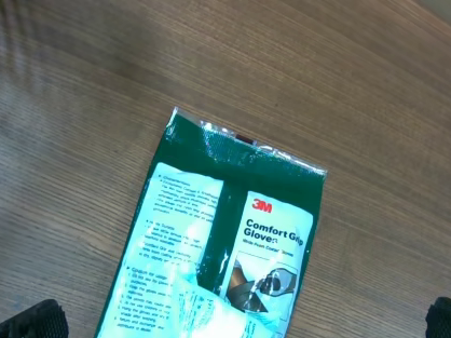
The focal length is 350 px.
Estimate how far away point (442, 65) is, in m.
0.384
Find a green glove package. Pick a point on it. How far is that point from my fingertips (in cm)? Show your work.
Where the fingertips would meet: at (249, 319), depth ≈ 9.5 cm
Green glove package: at (206, 286), depth ≈ 24.3 cm
Ahead = object depth - fingertip depth = 24.3 - 9.5 = 14.8 cm
Right of the fingertips ≈ -3.1 cm
Down from the fingertips ≈ 2.9 cm
Straight-line distance = √(ahead² + right² + down²) = √(14.8² + (-3.1)² + 2.9²) = 15.4 cm
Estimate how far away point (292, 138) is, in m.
0.306
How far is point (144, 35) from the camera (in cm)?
28.6
